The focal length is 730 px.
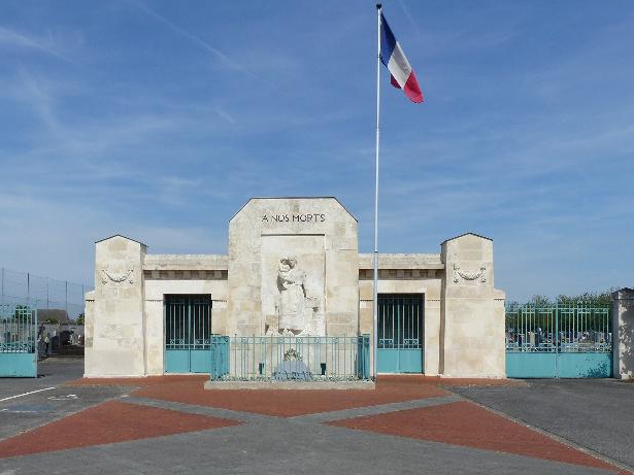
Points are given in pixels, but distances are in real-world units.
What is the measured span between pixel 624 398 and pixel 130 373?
12942 millimetres

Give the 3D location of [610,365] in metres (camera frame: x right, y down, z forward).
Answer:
(8.53, 3.72, 21.43)

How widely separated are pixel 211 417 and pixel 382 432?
10.3 feet

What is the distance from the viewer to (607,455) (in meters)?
9.78

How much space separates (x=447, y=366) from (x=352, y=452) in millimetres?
11392

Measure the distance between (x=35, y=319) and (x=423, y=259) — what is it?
11.6 meters

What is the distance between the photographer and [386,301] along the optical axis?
2177cm

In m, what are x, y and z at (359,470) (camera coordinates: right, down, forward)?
(0.50, 2.77, 8.68)

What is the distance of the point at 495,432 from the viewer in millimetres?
11469

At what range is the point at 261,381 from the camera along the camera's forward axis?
674 inches

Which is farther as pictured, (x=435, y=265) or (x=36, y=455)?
(x=435, y=265)

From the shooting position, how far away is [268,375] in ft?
61.2

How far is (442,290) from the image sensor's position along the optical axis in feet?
69.3

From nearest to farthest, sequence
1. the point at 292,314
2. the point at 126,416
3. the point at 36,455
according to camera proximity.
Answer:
1. the point at 36,455
2. the point at 126,416
3. the point at 292,314

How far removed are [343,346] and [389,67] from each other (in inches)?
292

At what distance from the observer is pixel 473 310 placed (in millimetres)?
20700

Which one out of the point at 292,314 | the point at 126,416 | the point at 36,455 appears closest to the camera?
the point at 36,455

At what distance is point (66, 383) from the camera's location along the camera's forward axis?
1896 centimetres

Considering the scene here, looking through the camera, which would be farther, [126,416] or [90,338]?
[90,338]

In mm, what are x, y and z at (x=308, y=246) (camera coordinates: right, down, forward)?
(-229, 257, 20064)

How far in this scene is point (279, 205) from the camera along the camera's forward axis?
65.9ft

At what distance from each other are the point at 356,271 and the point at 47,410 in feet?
29.5
